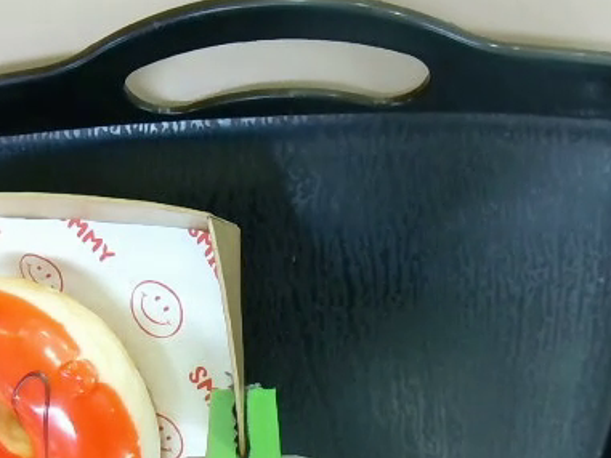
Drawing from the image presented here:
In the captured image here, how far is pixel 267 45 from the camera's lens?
164 mm

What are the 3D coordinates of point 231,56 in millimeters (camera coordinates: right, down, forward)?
(-21, -51, 165)

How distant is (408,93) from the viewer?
16.5 cm

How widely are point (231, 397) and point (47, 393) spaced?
0.153 ft

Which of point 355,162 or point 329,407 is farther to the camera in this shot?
point 329,407

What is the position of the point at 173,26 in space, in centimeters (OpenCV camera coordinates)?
(-3.1, -4.9, 13.3)

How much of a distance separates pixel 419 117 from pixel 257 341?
0.290ft

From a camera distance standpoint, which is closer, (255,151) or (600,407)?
(255,151)

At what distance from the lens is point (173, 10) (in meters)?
0.131

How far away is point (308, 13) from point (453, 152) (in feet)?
0.213

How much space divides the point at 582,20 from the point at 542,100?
3.3 cm

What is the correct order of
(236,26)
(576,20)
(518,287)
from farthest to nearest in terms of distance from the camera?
1. (518,287)
2. (576,20)
3. (236,26)

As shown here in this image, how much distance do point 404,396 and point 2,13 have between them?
188 mm

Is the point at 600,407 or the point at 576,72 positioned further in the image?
the point at 600,407

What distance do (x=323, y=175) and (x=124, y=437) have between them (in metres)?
0.094

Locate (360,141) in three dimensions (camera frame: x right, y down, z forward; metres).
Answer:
(0.016, -0.026, 0.171)

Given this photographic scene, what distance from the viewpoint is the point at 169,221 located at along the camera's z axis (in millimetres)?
145

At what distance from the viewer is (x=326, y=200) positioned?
6.93 inches

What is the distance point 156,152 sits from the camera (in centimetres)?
17.4

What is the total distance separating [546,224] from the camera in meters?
0.176

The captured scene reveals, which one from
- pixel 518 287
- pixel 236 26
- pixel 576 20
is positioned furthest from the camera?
pixel 518 287

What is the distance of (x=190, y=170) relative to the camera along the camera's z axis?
175 millimetres

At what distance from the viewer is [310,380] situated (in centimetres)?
19.2
